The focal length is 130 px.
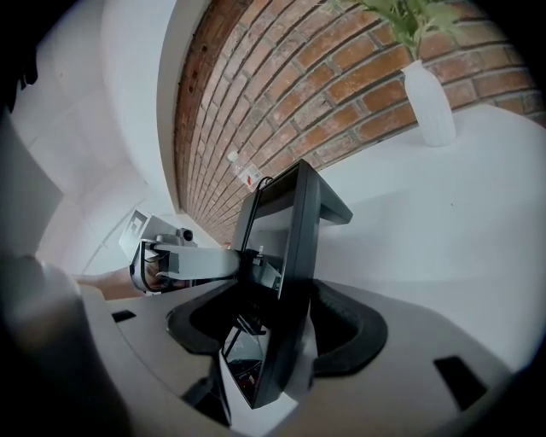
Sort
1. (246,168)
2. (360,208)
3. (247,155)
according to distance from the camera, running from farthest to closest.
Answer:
1. (247,155)
2. (246,168)
3. (360,208)

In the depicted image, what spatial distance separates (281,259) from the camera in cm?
8.4

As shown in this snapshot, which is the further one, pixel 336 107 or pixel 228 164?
pixel 228 164

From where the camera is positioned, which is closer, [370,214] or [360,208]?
[370,214]

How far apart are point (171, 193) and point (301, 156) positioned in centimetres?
159.8

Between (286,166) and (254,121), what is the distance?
198 millimetres

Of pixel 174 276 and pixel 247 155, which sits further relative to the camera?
pixel 247 155

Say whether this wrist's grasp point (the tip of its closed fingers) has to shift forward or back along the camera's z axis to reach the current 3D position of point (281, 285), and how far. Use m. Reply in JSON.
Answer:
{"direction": "back", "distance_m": 0.029}

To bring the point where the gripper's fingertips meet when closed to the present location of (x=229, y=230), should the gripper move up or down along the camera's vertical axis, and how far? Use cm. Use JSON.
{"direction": "down", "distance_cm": 10.1}

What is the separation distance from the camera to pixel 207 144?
0.584 meters

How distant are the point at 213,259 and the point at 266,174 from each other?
48.3 cm

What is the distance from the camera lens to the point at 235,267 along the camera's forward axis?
0.362ft

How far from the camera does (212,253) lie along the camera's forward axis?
4.31 inches

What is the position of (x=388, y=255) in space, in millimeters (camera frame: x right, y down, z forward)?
(133, 45, 118)

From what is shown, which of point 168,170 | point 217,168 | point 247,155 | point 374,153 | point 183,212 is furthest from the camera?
point 183,212

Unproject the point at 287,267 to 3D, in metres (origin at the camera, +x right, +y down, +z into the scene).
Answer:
(0.009, 0.033, 0.080)

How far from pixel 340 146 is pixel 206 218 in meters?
1.740

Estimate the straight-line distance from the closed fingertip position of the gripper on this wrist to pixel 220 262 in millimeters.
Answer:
43

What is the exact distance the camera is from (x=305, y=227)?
0.091 m

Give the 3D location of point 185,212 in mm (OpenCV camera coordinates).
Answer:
(-1681, -100, 2177)

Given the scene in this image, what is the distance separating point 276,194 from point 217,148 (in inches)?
24.77

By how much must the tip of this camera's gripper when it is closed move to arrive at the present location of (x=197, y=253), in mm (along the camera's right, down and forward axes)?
(-66, -19, 3)

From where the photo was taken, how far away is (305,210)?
0.093 m

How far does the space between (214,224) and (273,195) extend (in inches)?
65.91

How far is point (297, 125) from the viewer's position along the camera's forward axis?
331mm

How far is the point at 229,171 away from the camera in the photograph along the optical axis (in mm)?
654

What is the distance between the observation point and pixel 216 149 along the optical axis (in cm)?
58.1
